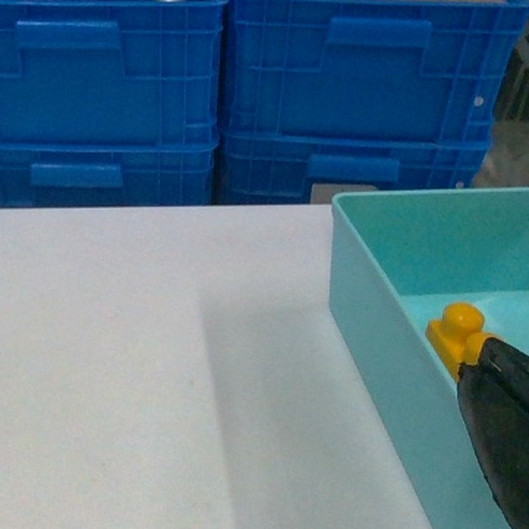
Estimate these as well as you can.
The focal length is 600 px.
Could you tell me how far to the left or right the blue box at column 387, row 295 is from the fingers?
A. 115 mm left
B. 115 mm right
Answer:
B
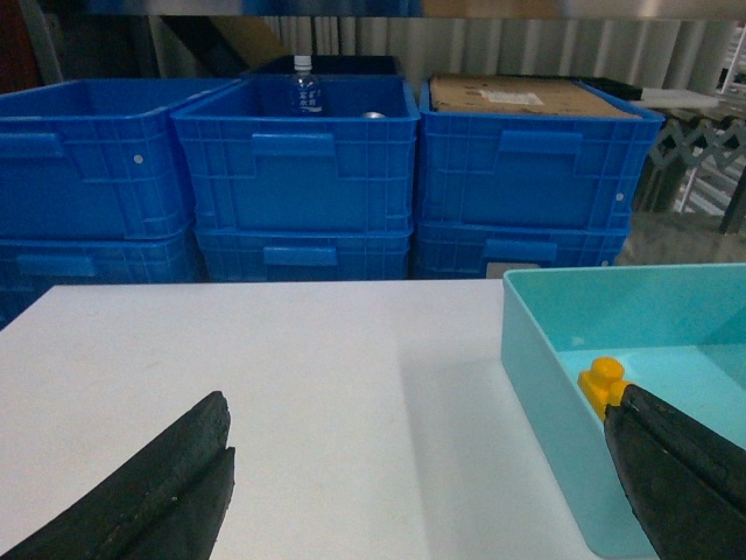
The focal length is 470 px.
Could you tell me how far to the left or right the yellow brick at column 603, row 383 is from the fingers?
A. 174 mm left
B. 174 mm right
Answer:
B
